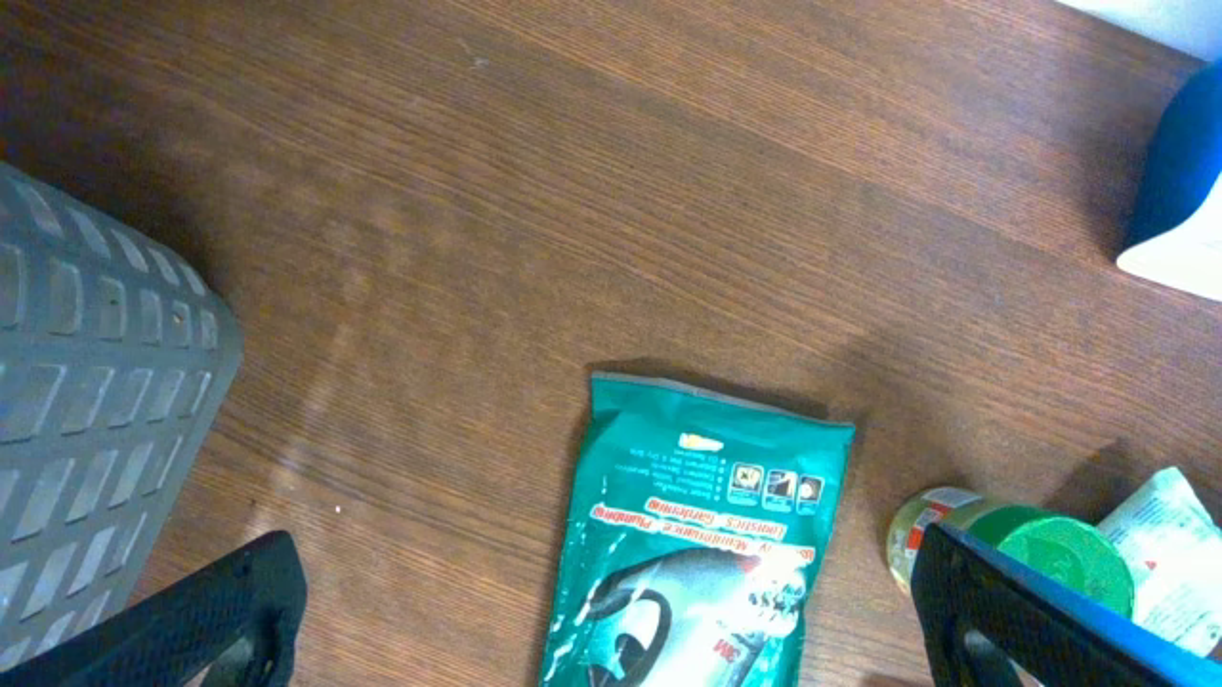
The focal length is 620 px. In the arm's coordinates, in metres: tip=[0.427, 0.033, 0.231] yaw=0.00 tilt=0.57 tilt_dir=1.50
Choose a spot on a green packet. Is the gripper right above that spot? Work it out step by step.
Green packet: pixel (711, 470)
Going straight down, the gripper lands at: (589, 457)
Gap right in the image ≈ 0.062 m
Gap up in the image ≈ -0.006 m
Image right, in the arm's axes = (cos(yaw), sin(yaw)) = (cos(0.00), sin(0.00)) = (1.000, 0.000)
Image up, in the arm's axes = (-sin(yaw), cos(yaw)) = (0.000, 1.000)
Move = gap right × image right + gap up × image up = 0.062 × (1.000, 0.000) + (-0.006) × (0.000, 1.000) = (0.062, -0.006) m
Target = tip + move = (0.427, 0.033) + (0.062, -0.006) = (0.489, 0.027) m
Distance to move = √(0.062² + (-0.006)²) = 0.062 m
Lined up (within 0.02 m)? 0.062 ≥ 0.02, so no
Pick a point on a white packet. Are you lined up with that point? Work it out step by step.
White packet: pixel (1165, 535)
Going straight down, the gripper lands at: (589, 457)
Gap right in the image ≈ 0.298 m
Gap up in the image ≈ -0.037 m
Image right, in the arm's axes = (cos(yaw), sin(yaw)) = (cos(0.00), sin(0.00)) = (1.000, 0.000)
Image up, in the arm's axes = (-sin(yaw), cos(yaw)) = (0.000, 1.000)
Move = gap right × image right + gap up × image up = 0.298 × (1.000, 0.000) + (-0.037) × (0.000, 1.000) = (0.298, -0.037) m
Target = tip + move = (0.427, 0.033) + (0.298, -0.037) = (0.725, -0.004) m
Distance to move = √(0.298² + (-0.037)²) = 0.300 m
Lined up (within 0.02 m)? 0.300 ≥ 0.02, so no
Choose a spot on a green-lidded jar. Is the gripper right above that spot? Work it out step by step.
Green-lidded jar: pixel (1041, 537)
Going straight down, the gripper lands at: (589, 457)
Gap right in the image ≈ 0.189 m
Gap up in the image ≈ -0.027 m
Image right, in the arm's axes = (cos(yaw), sin(yaw)) = (cos(0.00), sin(0.00)) = (1.000, 0.000)
Image up, in the arm's axes = (-sin(yaw), cos(yaw)) = (0.000, 1.000)
Move = gap right × image right + gap up × image up = 0.189 × (1.000, 0.000) + (-0.027) × (0.000, 1.000) = (0.189, -0.027) m
Target = tip + move = (0.427, 0.033) + (0.189, -0.027) = (0.616, 0.006) m
Distance to move = √(0.189² + (-0.027)²) = 0.191 m
Lined up (within 0.02 m)? 0.191 ≥ 0.02, so no
